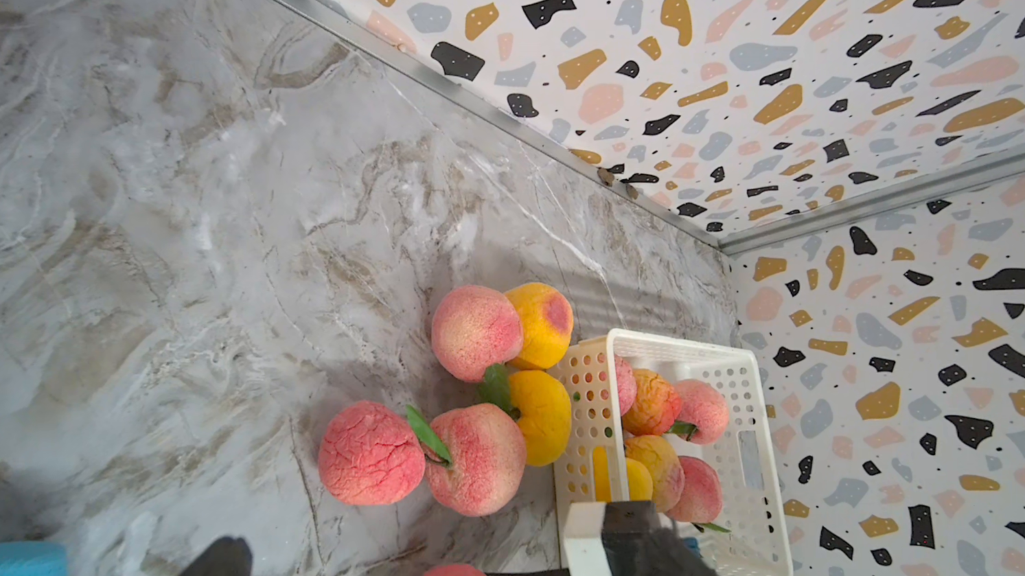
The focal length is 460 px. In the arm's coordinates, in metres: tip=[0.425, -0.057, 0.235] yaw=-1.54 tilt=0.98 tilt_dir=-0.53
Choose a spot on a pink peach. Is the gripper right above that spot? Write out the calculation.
Pink peach: pixel (474, 485)
Spot straight below the gripper: (200, 493)
Gap right in the image: about 0.150 m
Gap up in the image: about 0.001 m
Image right, in the arm's axes = (cos(yaw), sin(yaw)) = (cos(-1.54), sin(-1.54)) = (0.031, -1.000)
Image up, in the arm's axes = (-sin(yaw), cos(yaw)) = (1.000, 0.031)
Move = gap right * image right + gap up * image up = 0.150 * (0.031, -1.000) + 0.001 * (1.000, 0.031) = (0.006, -0.150) m
Goal = tip + move = (0.425, -0.057) + (0.006, -0.150) = (0.431, -0.207) m
Distance to move = sqrt(0.006^2 + (-0.150)^2) = 0.150 m
Lined up (within 0.02 m)? 0.150 >= 0.02, so no
